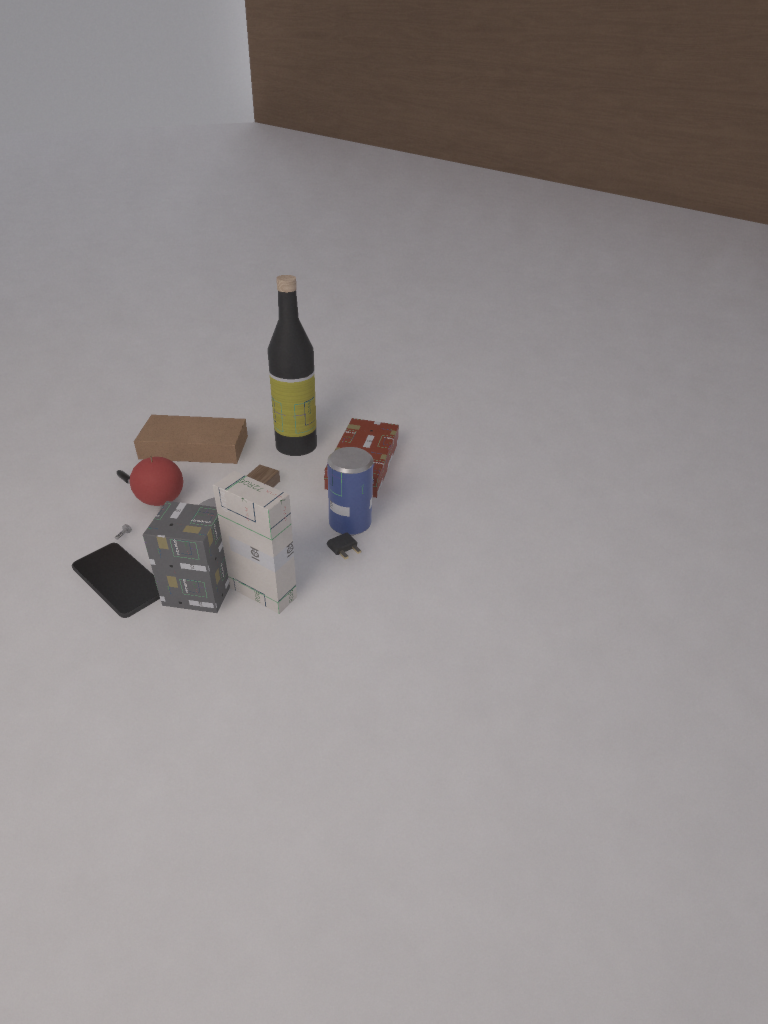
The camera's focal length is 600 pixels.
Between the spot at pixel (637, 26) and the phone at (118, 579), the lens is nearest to the phone at (118, 579).
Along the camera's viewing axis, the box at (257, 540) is 71.5cm out.
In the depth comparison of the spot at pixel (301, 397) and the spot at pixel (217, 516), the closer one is the spot at pixel (217, 516).
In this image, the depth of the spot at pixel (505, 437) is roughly 115.3cm.
